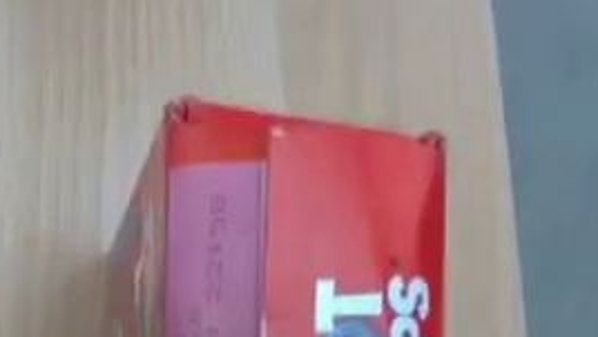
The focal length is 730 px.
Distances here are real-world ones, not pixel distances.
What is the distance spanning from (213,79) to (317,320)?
15.2 centimetres

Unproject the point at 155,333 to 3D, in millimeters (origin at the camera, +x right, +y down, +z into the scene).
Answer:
(-18, 20, 87)

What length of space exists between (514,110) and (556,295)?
1.215 ft

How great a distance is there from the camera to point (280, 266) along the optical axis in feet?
0.282

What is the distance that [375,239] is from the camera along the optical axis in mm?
91

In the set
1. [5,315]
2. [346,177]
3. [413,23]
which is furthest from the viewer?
[413,23]

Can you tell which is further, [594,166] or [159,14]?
[594,166]

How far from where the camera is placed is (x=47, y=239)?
0.196 metres

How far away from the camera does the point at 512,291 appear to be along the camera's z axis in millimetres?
246

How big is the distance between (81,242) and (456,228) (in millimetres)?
121

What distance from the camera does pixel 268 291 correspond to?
0.085 m

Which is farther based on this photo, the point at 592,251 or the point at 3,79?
the point at 592,251

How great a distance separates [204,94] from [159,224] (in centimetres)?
13.9

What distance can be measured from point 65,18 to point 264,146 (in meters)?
0.149

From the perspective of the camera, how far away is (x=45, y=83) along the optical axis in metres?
0.208

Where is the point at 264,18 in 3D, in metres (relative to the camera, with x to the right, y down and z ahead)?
(-0.012, -0.047, 0.240)

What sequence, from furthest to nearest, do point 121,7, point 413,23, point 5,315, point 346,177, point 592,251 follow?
point 592,251, point 413,23, point 121,7, point 5,315, point 346,177

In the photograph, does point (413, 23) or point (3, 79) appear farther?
point (413, 23)

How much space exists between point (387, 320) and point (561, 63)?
5.297 ft

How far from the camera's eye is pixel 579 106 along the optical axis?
1589mm

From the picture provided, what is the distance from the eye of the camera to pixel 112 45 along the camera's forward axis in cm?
21.9

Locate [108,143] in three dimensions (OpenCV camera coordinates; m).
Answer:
(-0.056, -0.007, 0.210)

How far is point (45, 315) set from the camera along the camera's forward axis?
0.190 metres
